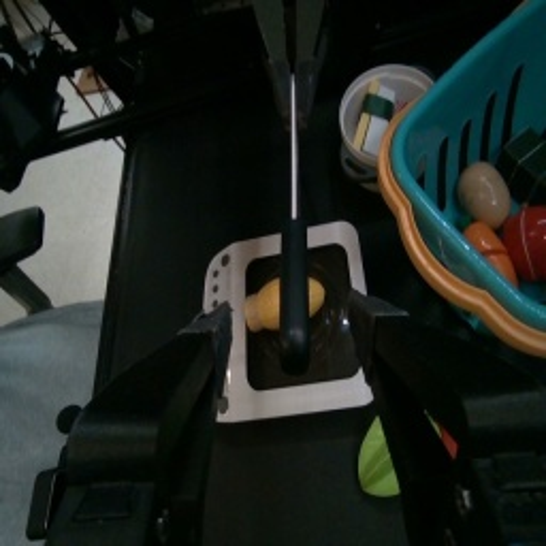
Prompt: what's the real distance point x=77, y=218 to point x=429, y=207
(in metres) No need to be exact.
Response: Best guess: 1.91 metres.

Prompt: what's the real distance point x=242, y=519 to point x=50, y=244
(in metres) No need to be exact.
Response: Best guess: 1.82 metres.

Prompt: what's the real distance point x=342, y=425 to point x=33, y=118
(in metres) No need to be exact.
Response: Best guess: 0.68 metres.

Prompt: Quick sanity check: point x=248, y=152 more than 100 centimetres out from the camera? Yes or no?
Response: no

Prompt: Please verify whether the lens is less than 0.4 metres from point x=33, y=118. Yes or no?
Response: no

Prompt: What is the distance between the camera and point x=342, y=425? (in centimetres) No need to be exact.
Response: Its depth is about 35 centimetres.

